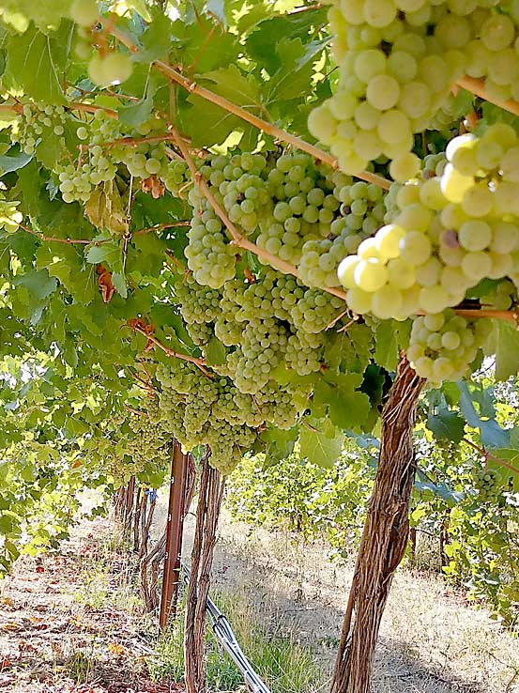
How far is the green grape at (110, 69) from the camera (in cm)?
58.0
